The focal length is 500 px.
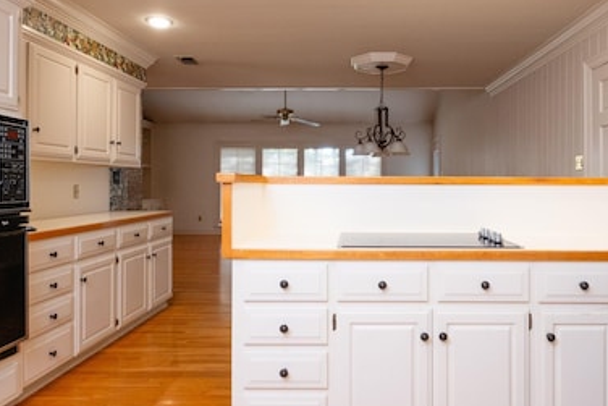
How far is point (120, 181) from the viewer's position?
4559 millimetres

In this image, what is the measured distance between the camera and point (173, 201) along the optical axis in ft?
36.2

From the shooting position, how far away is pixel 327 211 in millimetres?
2378

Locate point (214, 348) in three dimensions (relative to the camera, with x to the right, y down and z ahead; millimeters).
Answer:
(-583, 966, 3455)

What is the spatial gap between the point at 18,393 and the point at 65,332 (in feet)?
1.58

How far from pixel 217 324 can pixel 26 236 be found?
69.8 inches

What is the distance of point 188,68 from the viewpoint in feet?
16.8

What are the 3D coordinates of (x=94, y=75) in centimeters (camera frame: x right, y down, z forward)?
(-153, -95, 381)

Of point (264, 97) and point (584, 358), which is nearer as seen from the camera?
point (584, 358)

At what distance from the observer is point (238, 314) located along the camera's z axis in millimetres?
1942

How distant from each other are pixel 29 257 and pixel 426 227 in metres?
1.97

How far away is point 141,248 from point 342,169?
288 inches

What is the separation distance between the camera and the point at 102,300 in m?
3.40

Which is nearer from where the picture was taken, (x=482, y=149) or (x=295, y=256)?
(x=295, y=256)

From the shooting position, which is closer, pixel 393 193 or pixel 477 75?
pixel 393 193

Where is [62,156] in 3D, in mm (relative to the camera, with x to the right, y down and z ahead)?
(-1569, -315, 3441)

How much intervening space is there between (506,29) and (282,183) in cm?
251

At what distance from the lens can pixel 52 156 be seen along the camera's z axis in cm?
334

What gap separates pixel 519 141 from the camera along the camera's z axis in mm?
4928

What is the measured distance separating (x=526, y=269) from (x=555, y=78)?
9.45ft

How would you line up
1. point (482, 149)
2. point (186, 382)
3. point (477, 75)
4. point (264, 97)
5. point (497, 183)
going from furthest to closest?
point (264, 97) > point (482, 149) > point (477, 75) > point (186, 382) > point (497, 183)

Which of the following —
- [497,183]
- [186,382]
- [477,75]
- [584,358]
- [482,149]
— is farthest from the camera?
[482,149]

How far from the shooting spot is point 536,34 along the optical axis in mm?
3810
